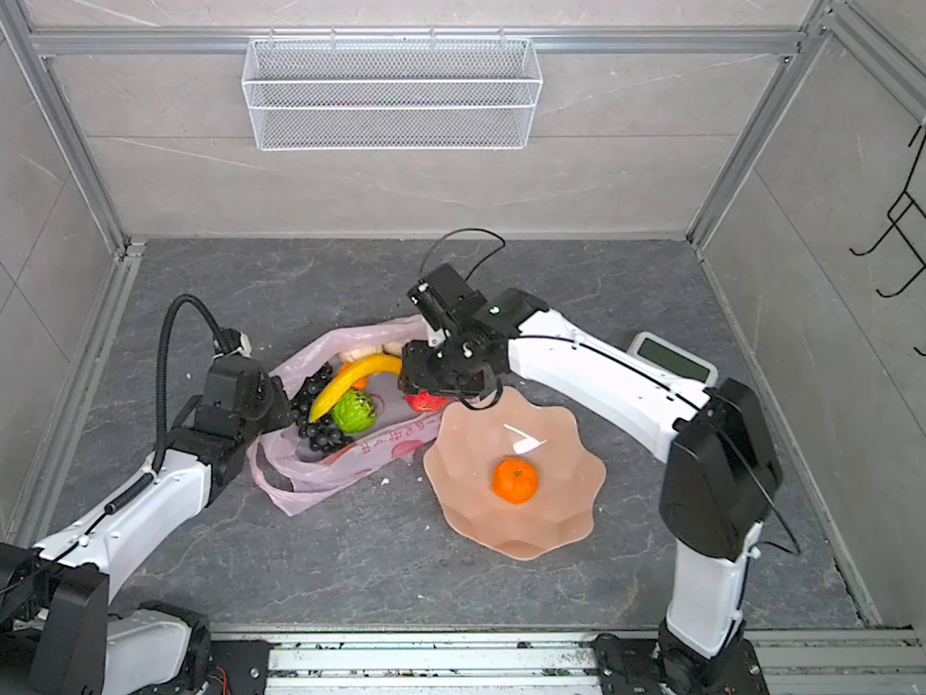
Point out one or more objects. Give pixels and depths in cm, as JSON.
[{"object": "white wire mesh basket", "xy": [502, 77], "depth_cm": 93.9}]
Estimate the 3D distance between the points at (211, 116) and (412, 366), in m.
0.583
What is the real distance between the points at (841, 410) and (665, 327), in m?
0.279
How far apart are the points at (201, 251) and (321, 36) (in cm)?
50.7
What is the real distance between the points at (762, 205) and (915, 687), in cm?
71.6
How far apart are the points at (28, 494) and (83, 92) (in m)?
0.653
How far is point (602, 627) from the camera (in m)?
0.793
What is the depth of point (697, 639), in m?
0.627
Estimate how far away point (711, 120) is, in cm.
106.6
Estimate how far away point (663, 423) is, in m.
0.500
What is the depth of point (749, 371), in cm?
108.8
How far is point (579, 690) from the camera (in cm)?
74.2
